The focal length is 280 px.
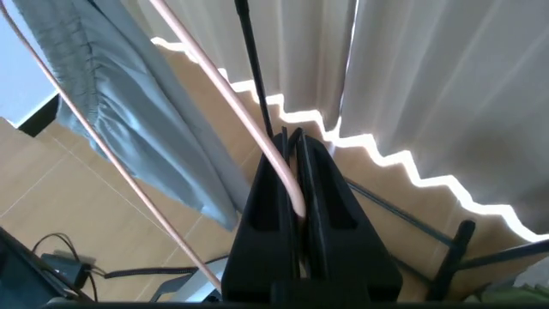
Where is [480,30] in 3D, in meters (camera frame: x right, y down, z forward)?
(0.433, -0.262, 0.578)

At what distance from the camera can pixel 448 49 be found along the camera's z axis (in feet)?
2.131

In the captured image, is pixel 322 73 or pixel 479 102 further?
pixel 322 73

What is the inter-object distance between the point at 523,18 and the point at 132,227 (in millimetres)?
1351

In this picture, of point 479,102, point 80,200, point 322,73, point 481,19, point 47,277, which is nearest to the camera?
point 47,277

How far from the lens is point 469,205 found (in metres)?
0.992

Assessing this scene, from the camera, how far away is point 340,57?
837 millimetres

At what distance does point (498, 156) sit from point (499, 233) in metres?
0.294

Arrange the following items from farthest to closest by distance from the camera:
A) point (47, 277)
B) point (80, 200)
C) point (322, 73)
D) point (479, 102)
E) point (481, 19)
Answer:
1. point (80, 200)
2. point (322, 73)
3. point (479, 102)
4. point (481, 19)
5. point (47, 277)

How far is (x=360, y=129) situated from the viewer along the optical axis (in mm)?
1106

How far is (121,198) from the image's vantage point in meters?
1.202

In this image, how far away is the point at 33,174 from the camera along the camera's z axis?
4.292 ft

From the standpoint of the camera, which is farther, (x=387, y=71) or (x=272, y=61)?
(x=272, y=61)

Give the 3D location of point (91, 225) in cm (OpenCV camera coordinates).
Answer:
(-78.3, 30.0, 117.4)

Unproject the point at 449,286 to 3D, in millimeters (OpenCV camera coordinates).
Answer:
(543, 408, 857)

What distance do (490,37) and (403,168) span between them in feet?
1.934

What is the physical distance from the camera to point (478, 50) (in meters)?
0.616

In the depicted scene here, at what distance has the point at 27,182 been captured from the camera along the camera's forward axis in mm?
1296

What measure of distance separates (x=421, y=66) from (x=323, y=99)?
389 millimetres

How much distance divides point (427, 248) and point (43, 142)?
1.786 metres

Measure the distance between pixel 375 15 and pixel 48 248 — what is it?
1480 millimetres

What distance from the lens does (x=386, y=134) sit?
1054 millimetres
